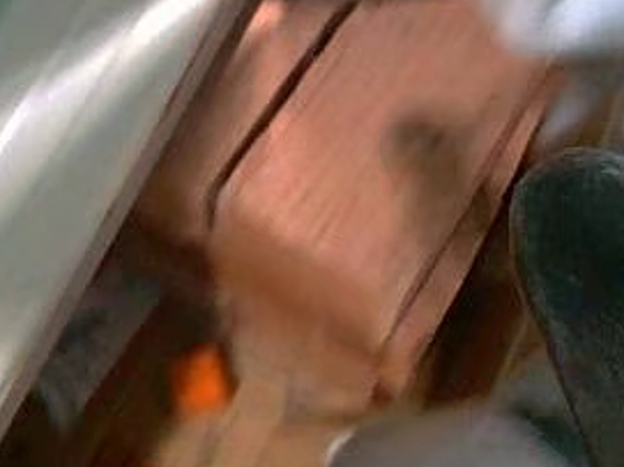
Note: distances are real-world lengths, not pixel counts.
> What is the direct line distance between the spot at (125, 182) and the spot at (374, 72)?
0.125 metres.
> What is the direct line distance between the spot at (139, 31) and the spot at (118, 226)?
0.081 metres.
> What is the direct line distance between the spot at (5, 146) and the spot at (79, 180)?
0.032 metres.
